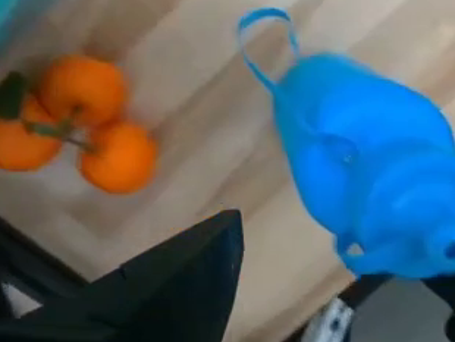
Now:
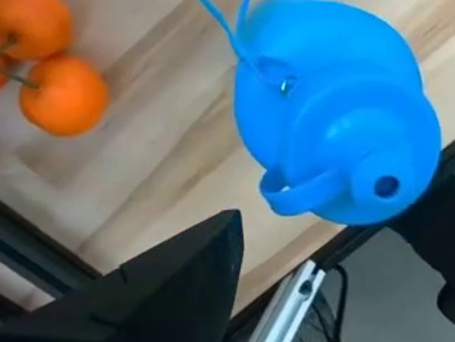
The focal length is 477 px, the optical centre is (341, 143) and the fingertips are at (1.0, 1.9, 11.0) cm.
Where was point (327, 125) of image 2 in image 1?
[395, 199]
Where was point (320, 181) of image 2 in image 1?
[393, 246]
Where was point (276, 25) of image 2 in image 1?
[327, 98]
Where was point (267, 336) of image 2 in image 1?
out of view
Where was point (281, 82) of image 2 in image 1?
[342, 156]
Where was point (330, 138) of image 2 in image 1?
[398, 210]
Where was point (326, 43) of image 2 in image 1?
[381, 119]
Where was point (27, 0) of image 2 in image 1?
[90, 75]
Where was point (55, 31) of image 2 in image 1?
[113, 100]
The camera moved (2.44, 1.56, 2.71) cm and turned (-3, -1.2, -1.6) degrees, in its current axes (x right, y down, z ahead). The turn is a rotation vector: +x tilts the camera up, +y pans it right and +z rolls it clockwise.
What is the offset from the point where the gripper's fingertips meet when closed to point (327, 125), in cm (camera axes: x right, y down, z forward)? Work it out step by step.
In image 1: (395, 199)
Lens distortion: small
With the camera's turn undone = (395, 199) rotated by (3, 1.2, 1.6) degrees = (404, 176)
Shift in x = 404 − 327 = 77 px
Pixels from centre = 404 − 341 = 63 px
Depth = (focal length × move right − pixels from centre × move ahead) / shift = (477 × 2.44 − 63 × 2.71) / 77 = (1163.88 − 170.73) / 77 = 993.15 / 77 = 12.9 cm
Right of the camera = (x − centre x) × depth / focal length = (327 − 341) × 12.9 / 477 = -0.4 cm
Down from the camera = (y − centre y) × depth / focal length = (125 − 143) × 12.9 / 477 = -0.5 cm
From the fingertips = (right, down, depth) − fingertips = (-0.4, -0.5, 12.9) − (1.0, 1.9, 11.0) = (-1.4, -2.4, 1.9) cm
Between the fingers? no
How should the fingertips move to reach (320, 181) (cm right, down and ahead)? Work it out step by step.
In image 1: (393, 246)
Lens distortion: small
With the camera's turn undone = (393, 246) rotated by (3, 1.2, 1.6) degrees = (400, 222)
Shift in x = 400 − 320 = 80 px
Pixels from centre = 400 − 341 = 59 px
Depth = (focal length × move right − pixels from centre × move ahead) / shift = (477 × 2.44 − 59 × 2.71) / 80 = (1163.88 − 159.89) / 80 = 1003.99 / 80 = 12.5 cm
Right of the camera = (x − centre x) × depth / focal length = (320 − 341) × 12.5 / 477 = -0.6 cm
Down from the camera = (y − centre y) × depth / focal length = (181 − 143) × 12.5 / 477 = 1.0 cm
From the fingertips = (right, down, depth) − fingertips = (-0.6, 1.0, 12.5) − (1.0, 1.9, 11.0) = (-1.6, -0.9, 1.5) cm
Between the fingers? no
